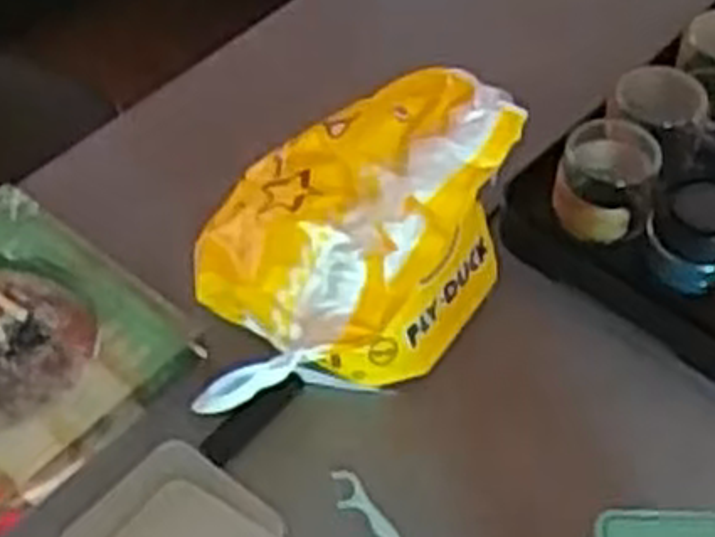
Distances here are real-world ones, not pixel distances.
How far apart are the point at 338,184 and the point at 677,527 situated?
11.89 inches

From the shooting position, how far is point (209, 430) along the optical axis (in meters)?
0.845

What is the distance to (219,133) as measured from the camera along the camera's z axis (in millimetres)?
1082

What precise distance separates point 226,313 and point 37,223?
187mm

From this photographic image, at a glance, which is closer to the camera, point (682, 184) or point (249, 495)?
point (249, 495)

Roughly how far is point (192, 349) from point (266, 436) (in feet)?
0.284

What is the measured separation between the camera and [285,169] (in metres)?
0.839

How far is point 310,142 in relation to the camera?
2.765 ft

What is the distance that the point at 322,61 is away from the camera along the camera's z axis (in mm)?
1080

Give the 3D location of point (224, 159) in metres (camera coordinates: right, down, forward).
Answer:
(-0.109, -0.090, 1.082)

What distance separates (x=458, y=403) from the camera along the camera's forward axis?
88.0 cm

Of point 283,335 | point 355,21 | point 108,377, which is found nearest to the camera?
point 283,335

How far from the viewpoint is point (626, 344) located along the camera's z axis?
0.908 metres

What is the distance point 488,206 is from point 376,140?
6.22 inches

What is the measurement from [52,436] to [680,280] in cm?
42.8

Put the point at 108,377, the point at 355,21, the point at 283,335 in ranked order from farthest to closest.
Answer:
the point at 355,21 > the point at 108,377 > the point at 283,335

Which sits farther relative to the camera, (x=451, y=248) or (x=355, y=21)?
(x=355, y=21)

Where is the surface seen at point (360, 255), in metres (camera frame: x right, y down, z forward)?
(0.002, -0.008, 0.789)

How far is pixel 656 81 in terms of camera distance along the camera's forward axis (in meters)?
0.963

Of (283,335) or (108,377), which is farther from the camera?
(108,377)

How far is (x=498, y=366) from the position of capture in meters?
0.899

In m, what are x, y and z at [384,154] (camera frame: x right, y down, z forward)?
(0.017, -0.072, 0.830)

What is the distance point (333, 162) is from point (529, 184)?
0.200 metres
